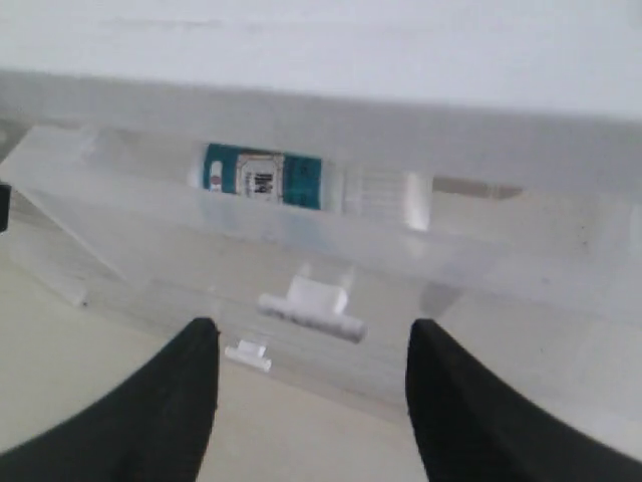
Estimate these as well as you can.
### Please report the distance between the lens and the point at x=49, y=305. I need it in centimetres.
38.9 centimetres

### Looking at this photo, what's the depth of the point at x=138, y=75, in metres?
0.113 metres

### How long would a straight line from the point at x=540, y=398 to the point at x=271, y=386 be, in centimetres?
15.5 centimetres

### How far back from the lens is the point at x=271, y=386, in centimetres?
30.8 centimetres

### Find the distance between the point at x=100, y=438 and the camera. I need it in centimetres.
6.8 centimetres

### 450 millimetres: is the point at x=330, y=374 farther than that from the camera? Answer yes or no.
no

